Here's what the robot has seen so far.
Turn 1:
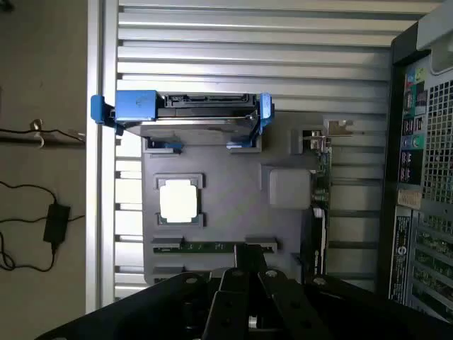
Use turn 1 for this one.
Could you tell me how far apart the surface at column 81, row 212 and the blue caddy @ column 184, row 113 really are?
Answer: ~117.9 cm
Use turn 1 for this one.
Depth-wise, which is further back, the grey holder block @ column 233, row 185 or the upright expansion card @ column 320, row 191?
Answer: the grey holder block
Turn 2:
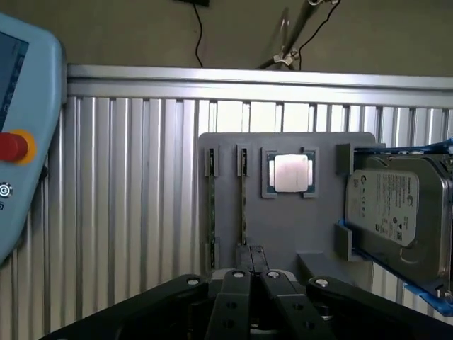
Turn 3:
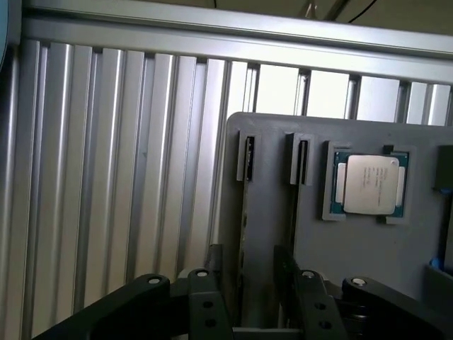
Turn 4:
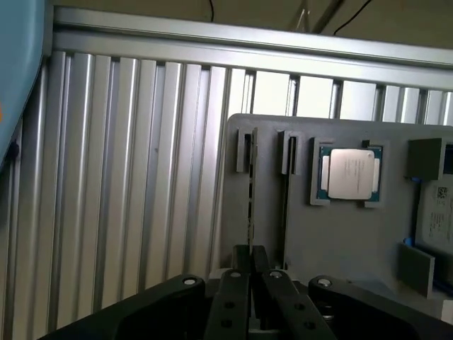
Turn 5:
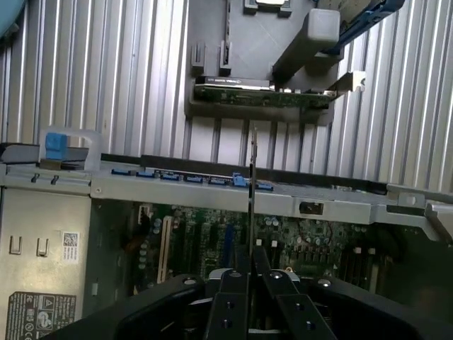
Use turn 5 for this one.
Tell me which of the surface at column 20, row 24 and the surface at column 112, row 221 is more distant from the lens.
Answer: the surface at column 20, row 24
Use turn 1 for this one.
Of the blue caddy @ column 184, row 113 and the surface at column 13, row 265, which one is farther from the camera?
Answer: the surface at column 13, row 265
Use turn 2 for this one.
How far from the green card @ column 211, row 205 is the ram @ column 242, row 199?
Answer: ~3.7 cm
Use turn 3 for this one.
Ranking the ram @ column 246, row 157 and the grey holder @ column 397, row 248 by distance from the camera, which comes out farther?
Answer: the grey holder
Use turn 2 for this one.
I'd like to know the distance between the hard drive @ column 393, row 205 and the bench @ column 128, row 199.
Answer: ~27.9 cm
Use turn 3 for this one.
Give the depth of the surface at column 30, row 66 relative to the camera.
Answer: ~21.2 cm
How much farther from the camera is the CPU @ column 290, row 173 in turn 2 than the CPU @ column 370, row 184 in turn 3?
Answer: 11.7 cm
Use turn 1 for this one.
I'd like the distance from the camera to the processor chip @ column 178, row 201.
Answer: ~32.2 cm
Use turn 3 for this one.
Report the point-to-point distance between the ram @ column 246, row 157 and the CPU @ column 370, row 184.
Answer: ~9.3 cm
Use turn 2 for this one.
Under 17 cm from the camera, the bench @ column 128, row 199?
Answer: no
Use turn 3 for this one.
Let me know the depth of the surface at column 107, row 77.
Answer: ~21.2 cm
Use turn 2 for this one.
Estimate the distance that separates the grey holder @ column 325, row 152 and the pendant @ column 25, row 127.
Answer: ~32.9 cm
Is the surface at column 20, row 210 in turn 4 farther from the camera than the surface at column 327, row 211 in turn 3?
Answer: yes
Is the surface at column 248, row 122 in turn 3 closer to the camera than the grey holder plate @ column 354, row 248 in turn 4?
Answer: yes
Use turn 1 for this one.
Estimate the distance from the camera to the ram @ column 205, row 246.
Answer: ~32.8 cm
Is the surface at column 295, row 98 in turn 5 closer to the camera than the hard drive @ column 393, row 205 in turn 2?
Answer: no
